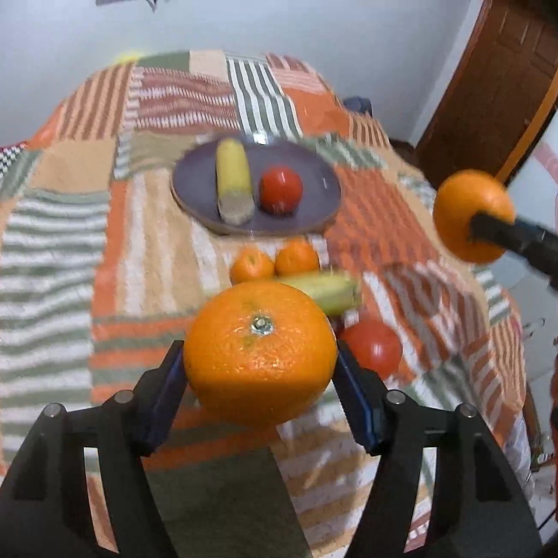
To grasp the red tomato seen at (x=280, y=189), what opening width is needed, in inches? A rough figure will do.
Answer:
approx. 2in
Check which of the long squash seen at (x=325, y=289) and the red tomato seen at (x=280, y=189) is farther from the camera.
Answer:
the red tomato
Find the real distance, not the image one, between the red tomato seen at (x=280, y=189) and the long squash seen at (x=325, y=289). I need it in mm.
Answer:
approx. 119mm
